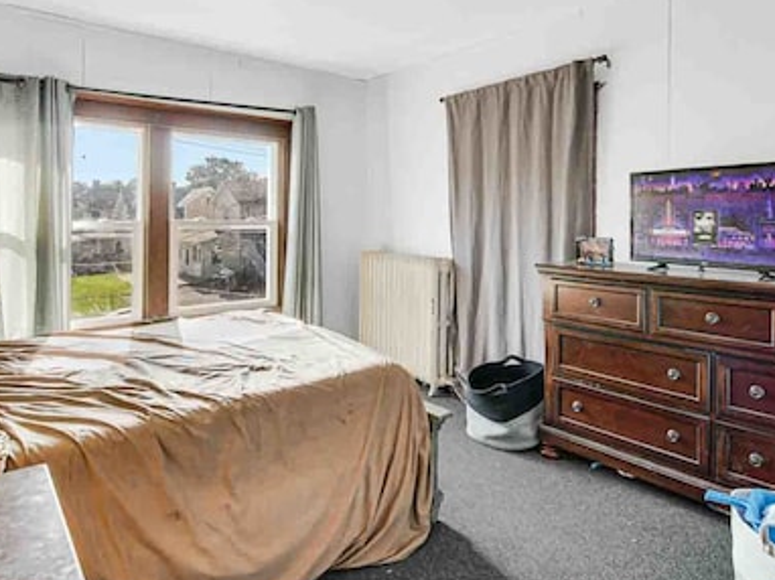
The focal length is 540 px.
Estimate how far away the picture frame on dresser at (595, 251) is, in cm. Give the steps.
Endpoints: (576, 251), (614, 251)
True size ≈ 19.7 cm
Size in pixels = 614 - 576 = 38 px
Depth = focal length · true size / size in pixels = 540 · 19.7 / 38 = 279.9 cm
